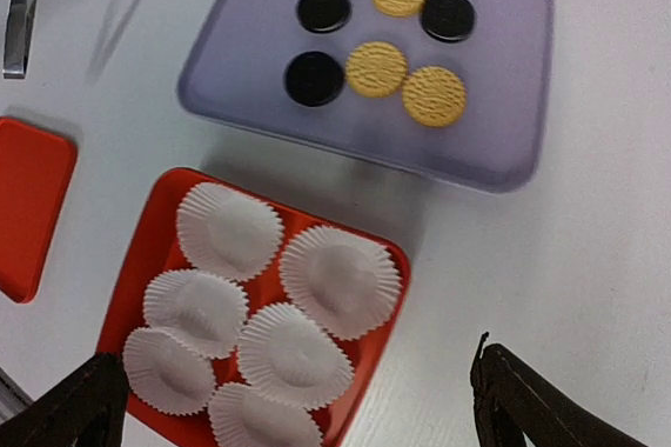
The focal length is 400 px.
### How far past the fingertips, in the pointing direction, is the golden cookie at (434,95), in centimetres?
21.7 centimetres or so.

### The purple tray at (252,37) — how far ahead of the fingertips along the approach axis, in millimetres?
Roughly 305 millimetres ahead of the tips.

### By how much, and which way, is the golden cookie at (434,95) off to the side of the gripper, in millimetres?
I'd say 103 millimetres to the right.

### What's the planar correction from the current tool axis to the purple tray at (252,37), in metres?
Move 0.038 metres to the left and 0.044 metres up.

